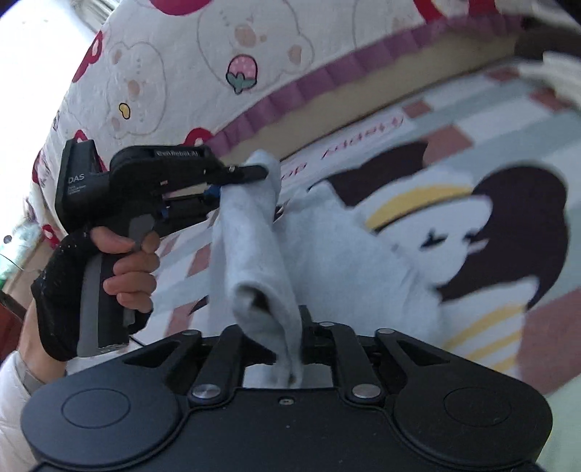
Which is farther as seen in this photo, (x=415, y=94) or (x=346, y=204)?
(x=415, y=94)

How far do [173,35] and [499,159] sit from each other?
1.739 ft

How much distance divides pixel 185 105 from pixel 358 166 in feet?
1.158

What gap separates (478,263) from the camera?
0.152 m

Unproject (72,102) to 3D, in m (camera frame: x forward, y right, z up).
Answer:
(0.446, -0.531, 0.365)

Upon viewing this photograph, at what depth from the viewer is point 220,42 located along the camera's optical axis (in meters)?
0.359

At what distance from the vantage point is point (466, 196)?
192 mm

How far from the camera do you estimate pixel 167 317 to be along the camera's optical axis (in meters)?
0.387

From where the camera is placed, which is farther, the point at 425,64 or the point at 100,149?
the point at 100,149

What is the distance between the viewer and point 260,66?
15.24 inches

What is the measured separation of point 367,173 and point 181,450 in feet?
1.047

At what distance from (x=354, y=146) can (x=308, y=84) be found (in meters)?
0.146

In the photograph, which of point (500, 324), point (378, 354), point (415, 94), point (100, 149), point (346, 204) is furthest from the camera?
point (100, 149)

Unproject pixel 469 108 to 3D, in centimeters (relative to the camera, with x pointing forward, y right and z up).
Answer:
(26.5, 24.6, 18.7)

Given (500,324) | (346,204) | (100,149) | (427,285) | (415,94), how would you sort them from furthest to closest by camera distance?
(100,149), (415,94), (346,204), (427,285), (500,324)

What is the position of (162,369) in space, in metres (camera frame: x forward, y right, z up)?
(0.062, -0.033, -0.032)

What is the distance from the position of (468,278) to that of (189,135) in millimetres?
528

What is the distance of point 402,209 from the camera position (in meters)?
0.233

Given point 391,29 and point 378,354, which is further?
point 391,29

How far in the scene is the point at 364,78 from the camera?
380mm

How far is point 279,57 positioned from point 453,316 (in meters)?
0.443

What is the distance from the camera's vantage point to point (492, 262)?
0.145 meters

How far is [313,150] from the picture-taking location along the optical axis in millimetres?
453
